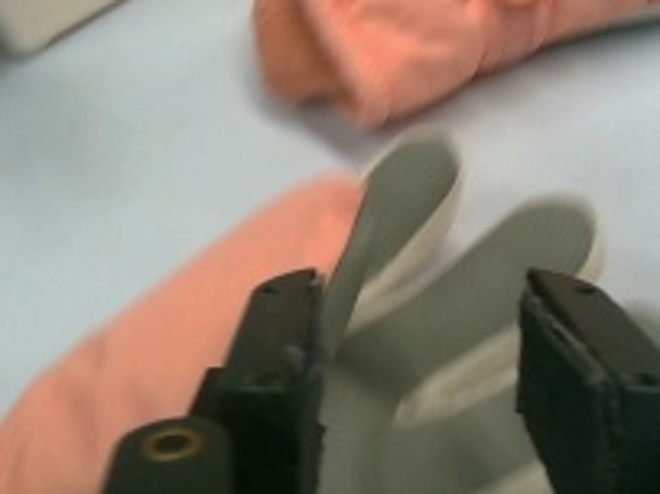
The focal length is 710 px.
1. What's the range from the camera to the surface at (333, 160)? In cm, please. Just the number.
22.1
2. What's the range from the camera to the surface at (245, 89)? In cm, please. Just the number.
24.7
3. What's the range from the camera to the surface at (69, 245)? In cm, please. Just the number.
21.9
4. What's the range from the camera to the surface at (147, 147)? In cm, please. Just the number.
23.7
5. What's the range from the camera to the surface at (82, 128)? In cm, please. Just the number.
24.8
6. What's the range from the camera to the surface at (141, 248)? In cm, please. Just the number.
21.4
